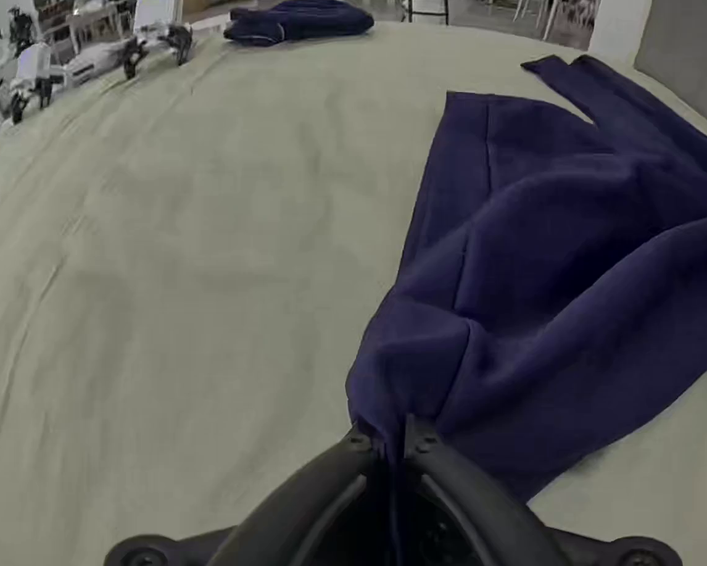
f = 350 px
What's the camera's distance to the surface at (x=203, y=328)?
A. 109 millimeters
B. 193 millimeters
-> B
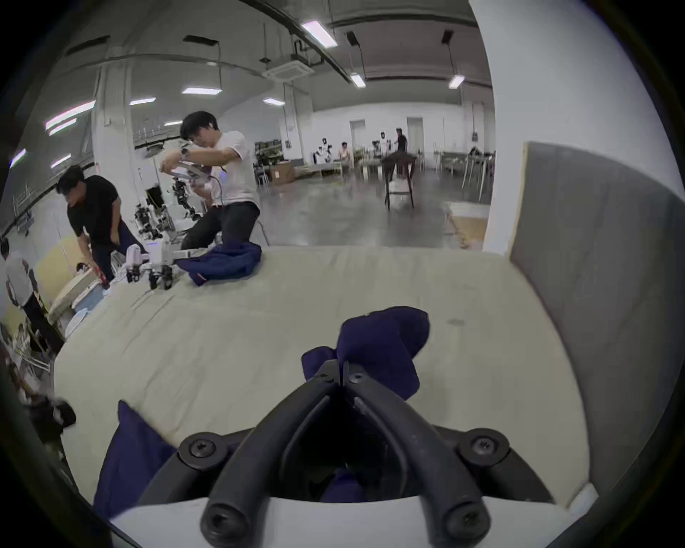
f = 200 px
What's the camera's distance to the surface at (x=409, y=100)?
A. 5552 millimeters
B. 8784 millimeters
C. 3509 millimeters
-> A
